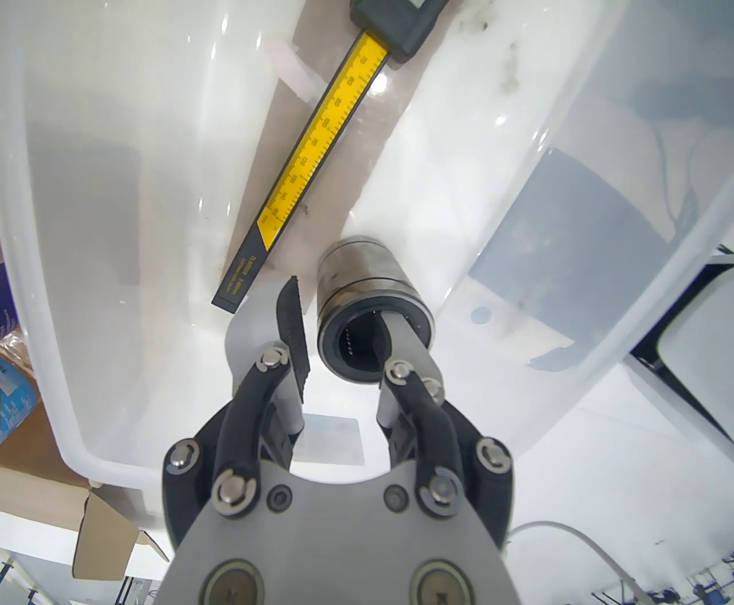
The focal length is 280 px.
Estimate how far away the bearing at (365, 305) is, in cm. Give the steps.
Actual size ≈ 5.0 cm
Edges: (316, 338), (408, 278)
Apparent size = sqrt((408 - 316)^2 + (338 - 278)^2) = 110 px
Depth = focal length * actual size / apparent size = 280 * 5.0 / 110 = 12.7 cm
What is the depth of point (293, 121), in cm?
13.3
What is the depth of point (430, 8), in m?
0.10
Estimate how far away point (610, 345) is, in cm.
9.9
